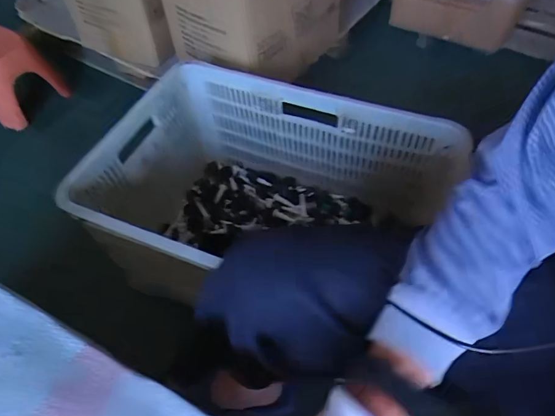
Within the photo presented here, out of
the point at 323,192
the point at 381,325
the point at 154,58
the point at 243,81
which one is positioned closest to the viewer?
the point at 381,325

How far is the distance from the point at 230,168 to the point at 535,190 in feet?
2.779

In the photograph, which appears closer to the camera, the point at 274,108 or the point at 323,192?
the point at 274,108

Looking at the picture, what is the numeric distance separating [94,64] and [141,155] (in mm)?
814

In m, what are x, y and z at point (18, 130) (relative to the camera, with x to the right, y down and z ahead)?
(-0.840, -0.251, 1.322)

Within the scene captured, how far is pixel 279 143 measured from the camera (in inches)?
37.75

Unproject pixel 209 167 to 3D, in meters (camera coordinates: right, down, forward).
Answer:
(-0.183, -0.109, 1.087)

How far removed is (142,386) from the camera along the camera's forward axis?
38.5 cm

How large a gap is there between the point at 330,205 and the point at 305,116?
9.78 inches

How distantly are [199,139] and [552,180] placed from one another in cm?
83.5

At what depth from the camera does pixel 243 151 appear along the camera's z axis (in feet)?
3.488

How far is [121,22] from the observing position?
45.36 inches

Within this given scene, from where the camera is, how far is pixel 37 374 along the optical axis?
15.73 inches

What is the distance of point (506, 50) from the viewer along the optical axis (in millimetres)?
1549

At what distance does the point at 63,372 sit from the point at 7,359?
0.064 m

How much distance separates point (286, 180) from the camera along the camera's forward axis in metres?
1.020

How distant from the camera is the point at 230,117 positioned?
0.957 m

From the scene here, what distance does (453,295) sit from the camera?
30.5 cm

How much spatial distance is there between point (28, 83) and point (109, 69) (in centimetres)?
27.2

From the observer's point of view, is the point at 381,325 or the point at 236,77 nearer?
the point at 381,325

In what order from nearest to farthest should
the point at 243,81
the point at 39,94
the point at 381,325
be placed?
the point at 381,325 < the point at 243,81 < the point at 39,94

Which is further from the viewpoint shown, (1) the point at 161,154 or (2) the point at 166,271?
(1) the point at 161,154

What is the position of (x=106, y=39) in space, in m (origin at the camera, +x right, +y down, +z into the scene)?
(-0.524, -0.515, 1.248)
